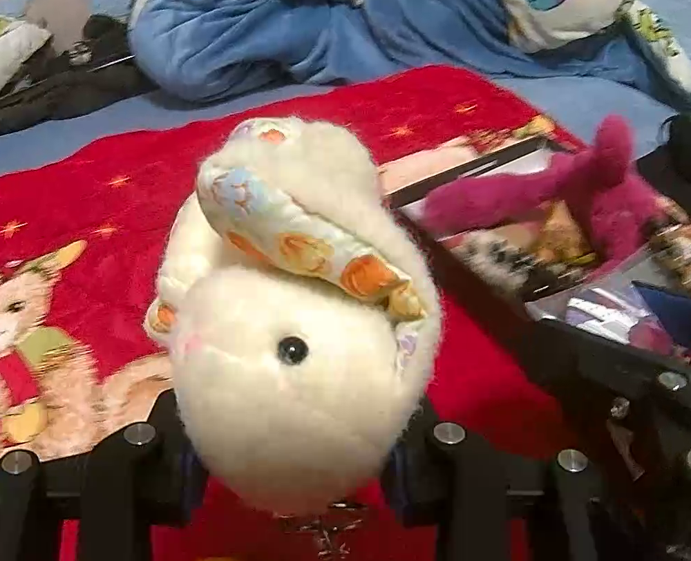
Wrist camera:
The spot at column 237, row 219 is at a depth of 7.4cm.
The straight-line distance between the spot at column 110, row 258 and the spot at column 499, row 436 is 32.2cm.
The front-to-back separation from the spot at column 528, row 423 back to the spot at column 166, row 157 is 21.8cm.
